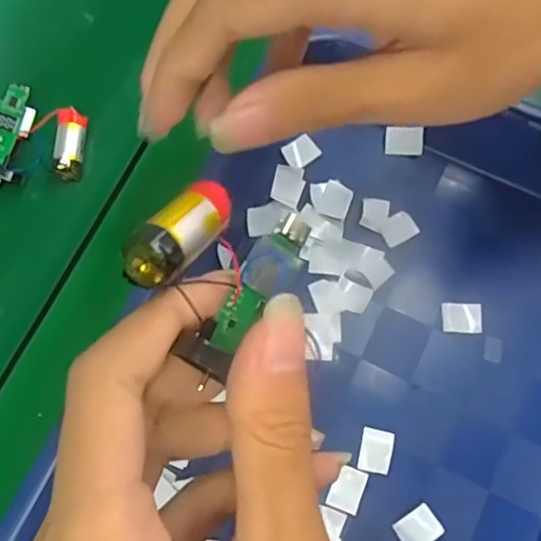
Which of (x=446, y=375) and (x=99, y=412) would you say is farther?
(x=446, y=375)

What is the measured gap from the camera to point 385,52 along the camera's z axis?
0.181 meters

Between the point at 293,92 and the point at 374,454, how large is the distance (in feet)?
0.632

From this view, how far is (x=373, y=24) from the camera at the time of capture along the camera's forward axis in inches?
6.60

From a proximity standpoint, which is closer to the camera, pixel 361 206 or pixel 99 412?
pixel 99 412

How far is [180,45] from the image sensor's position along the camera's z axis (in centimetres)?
18.3

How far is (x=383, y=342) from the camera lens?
0.315 metres

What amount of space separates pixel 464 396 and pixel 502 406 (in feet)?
0.063

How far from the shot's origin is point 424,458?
30.1cm

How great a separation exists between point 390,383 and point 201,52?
0.195 metres

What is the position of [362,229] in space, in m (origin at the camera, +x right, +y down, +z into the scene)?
(0.049, -0.022, 0.328)

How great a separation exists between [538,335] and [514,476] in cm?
7.2

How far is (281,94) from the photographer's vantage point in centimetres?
17.9

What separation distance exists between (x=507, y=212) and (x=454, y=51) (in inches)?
7.18

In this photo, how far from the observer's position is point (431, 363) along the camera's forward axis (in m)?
0.313

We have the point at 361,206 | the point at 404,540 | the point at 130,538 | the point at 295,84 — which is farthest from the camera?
the point at 361,206

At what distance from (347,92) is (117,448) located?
0.118m

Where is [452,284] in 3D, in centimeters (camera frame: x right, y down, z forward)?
(9.6, 0.7, 32.4)

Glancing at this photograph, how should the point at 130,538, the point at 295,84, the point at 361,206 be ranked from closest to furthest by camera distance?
the point at 130,538 < the point at 295,84 < the point at 361,206

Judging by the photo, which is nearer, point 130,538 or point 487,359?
point 130,538

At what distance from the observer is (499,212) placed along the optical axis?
33.5 cm

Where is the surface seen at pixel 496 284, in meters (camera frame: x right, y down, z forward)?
(0.120, 0.008, 0.325)

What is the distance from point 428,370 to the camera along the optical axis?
312 mm
